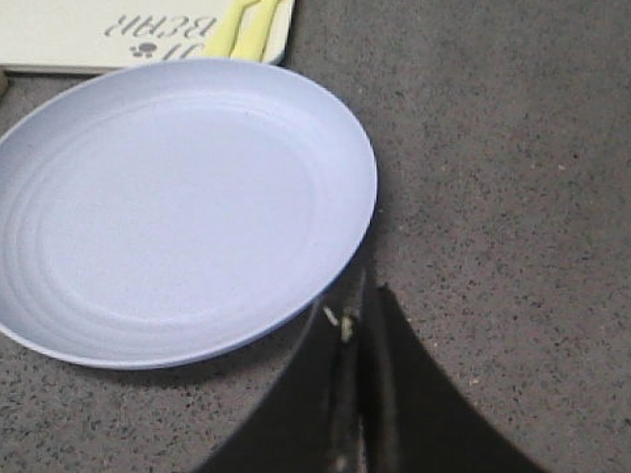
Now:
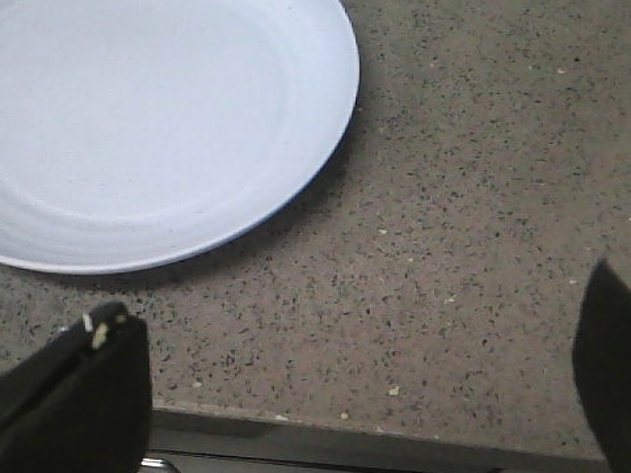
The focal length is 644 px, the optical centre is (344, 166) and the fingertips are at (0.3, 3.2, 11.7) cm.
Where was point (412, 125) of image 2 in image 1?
[429, 221]
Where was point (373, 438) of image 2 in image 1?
out of view
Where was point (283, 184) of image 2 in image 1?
[314, 281]
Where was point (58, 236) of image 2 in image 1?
[116, 338]
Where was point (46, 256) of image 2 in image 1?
[106, 354]
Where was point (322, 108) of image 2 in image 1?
[345, 212]
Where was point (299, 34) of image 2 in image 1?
[324, 150]
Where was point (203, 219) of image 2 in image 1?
[244, 316]
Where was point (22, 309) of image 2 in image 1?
[85, 407]
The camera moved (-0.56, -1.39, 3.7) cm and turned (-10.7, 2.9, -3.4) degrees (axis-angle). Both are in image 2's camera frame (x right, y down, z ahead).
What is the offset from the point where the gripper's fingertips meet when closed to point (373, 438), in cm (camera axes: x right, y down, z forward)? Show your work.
In image 1: out of view, so can't triangulate
Estimated depth ≈ 25.6 cm
Right of the camera = (x − centre x) × depth ÷ focal length = (373 − 344) × 25.6 ÷ 644 = 1.2 cm
Down from the camera = (y − centre y) × depth ÷ focal length = (438 − 166) × 25.6 ÷ 644 = 10.8 cm
From the fingertips = (right, down, depth) − fingertips = (1.2, 10.8, 25.6) − (0.3, 3.2, 11.7) = (0.9, 7.6, 13.9) cm
Between the fingers? no
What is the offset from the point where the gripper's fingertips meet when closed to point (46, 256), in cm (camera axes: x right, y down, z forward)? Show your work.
In image 1: (106, 354)
Lens distortion: small
Without the rotation = (106, 354) rotated by (10.7, -2.9, 3.4) degrees = (70, 216)
Shift in y = 216 − 256 = -40 px
Pixels from centre = 216 − 166 = 50 px
Depth = (focal length × move down − pixels from centre × move ahead) ÷ shift = (644 × (-1.39) − 50 × 3.7) ÷ (-40) = (-895.16 − 185) ÷ (-40) = -1080.16 ÷ (-40) = 27.0 cm
Right of the camera = (x − centre x) × depth ÷ focal length = (46 − 344) × 27.0 ÷ 644 = -12.5 cm
Down from the camera = (y − centre y) × depth ÷ focal length = (256 − 166) × 27.0 ÷ 644 = 3.8 cm
From the fingertips = (right, down, depth) − fingertips = (-12.5, 3.8, 27.0) − (0.3, 3.2, 11.7) = (-12.8, 0.6, 15.3) cm
Between the fingers? no
